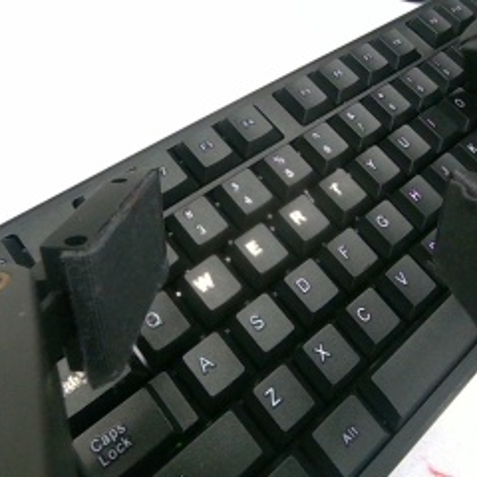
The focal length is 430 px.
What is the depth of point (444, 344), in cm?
13.5
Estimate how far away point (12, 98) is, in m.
0.170
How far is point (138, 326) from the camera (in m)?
0.094
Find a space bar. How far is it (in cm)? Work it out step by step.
Position in the image: (400, 386)
Opposite edges: (405, 344), (440, 379)
Span in the image = √((440 - 405)² + (379 - 344)²) = 49 px
True span ≈ 1.5 cm
Depth = focal length · true span / span in the image = 430 · 1.5 / 49 = 13.2 cm
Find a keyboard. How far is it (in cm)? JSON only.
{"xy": [311, 350], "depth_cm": 12.5}
